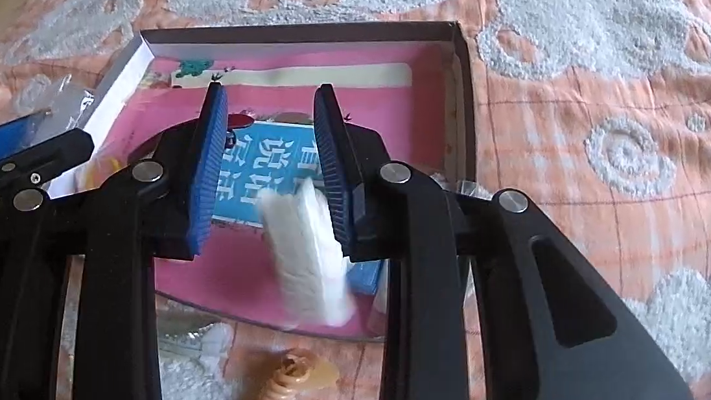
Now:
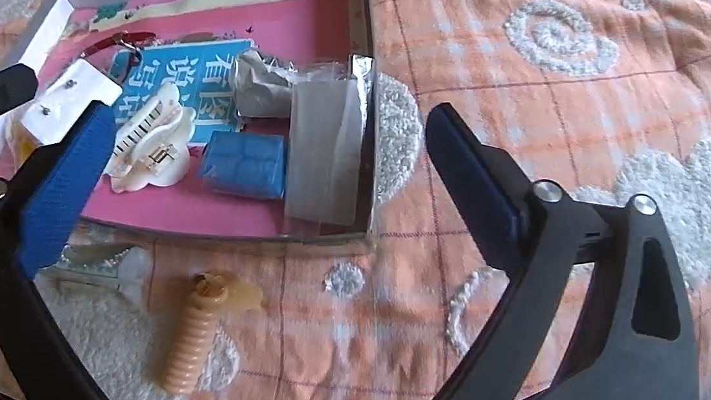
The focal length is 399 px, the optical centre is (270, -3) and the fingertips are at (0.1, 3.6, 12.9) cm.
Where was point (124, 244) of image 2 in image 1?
[207, 317]
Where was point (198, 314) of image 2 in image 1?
[279, 389]
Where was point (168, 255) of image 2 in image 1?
[250, 331]
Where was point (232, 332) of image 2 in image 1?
out of view
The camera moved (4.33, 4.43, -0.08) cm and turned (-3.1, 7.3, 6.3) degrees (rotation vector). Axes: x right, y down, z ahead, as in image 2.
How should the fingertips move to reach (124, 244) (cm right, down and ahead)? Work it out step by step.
Same point in image 1: (207, 317)
Lens distortion: too large to triangulate
Depth: about 18.7 cm
Right of the camera: about -8.4 cm
Down from the camera: about 14.2 cm
Offset = (right, down, depth) - fingertips = (-8.4, 14.2, 18.7) - (0.1, 3.6, 12.9) = (-8.5, 10.6, 5.8) cm
Between the fingers? no
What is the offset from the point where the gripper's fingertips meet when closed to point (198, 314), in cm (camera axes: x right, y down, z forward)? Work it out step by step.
Same point in image 1: (279, 389)
Lens distortion: too large to triangulate
Depth: about 14.0 cm
Right of the camera: about -3.3 cm
Down from the camera: about 14.7 cm
Offset = (right, down, depth) - fingertips = (-3.3, 14.7, 14.0) - (0.1, 3.6, 12.9) = (-3.4, 11.1, 1.1) cm
Between the fingers? no
